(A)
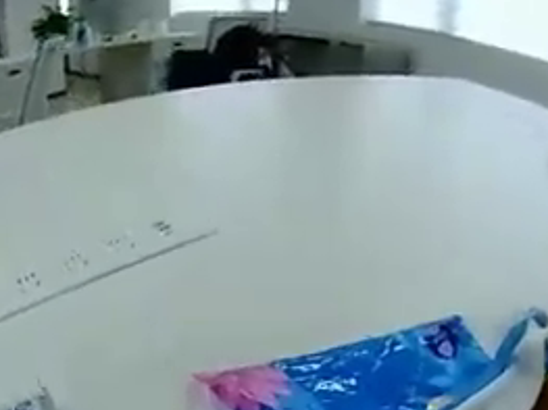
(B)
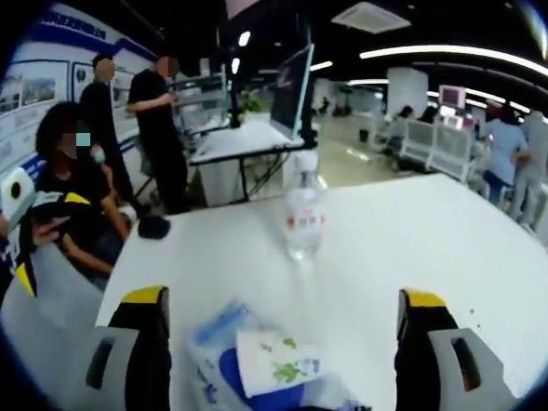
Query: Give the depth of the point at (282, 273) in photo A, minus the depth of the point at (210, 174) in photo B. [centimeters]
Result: -142cm
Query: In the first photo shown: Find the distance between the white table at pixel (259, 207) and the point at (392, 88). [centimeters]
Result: 85cm
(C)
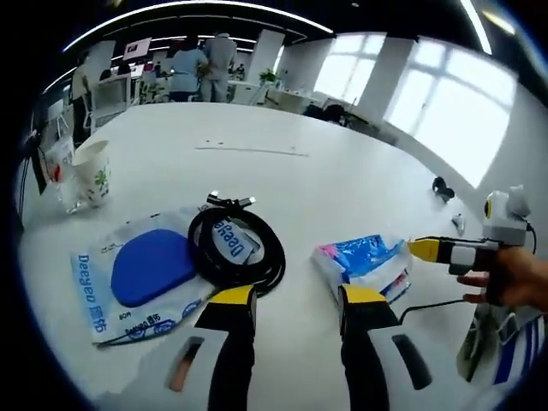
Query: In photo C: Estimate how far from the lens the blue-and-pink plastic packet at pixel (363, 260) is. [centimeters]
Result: 22cm
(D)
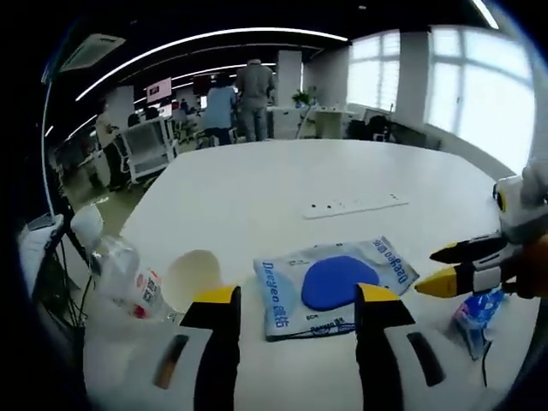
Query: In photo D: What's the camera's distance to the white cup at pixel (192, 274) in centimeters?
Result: 16cm
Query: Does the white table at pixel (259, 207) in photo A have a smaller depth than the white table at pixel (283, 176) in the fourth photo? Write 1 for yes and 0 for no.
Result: 1
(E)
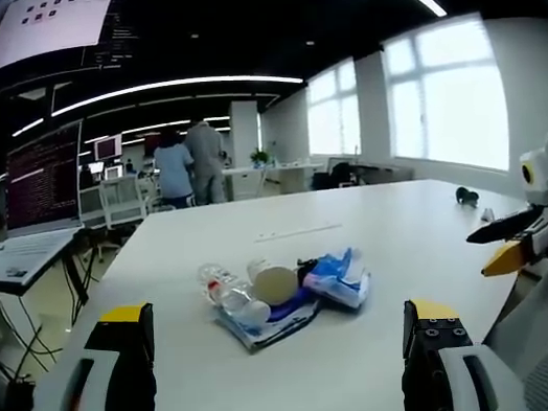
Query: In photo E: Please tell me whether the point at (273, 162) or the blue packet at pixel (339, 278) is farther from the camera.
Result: the point at (273, 162)
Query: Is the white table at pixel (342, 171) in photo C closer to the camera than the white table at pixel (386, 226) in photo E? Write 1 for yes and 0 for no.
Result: 1
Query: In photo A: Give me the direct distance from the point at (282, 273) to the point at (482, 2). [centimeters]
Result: 234cm
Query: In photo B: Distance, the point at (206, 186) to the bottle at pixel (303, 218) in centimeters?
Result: 171cm
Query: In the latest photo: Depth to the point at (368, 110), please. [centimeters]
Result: 293cm
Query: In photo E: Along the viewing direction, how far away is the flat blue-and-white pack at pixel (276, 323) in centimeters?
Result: 30cm
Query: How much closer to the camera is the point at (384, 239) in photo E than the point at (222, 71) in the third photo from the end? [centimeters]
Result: 113cm
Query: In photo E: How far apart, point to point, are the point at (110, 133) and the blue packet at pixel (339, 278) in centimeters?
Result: 671cm
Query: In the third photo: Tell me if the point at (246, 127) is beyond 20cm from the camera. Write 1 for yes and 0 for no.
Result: 1
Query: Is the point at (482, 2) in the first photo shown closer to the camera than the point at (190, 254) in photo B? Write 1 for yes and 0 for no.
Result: 0
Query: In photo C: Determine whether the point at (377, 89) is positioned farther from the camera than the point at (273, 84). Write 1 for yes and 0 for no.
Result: 0
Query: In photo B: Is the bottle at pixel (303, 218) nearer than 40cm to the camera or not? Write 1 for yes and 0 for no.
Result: 1
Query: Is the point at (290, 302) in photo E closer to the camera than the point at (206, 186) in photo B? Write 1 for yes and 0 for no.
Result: 1
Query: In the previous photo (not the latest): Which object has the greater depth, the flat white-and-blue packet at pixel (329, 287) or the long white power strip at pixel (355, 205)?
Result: the long white power strip
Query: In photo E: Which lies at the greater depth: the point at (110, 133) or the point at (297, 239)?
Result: the point at (110, 133)
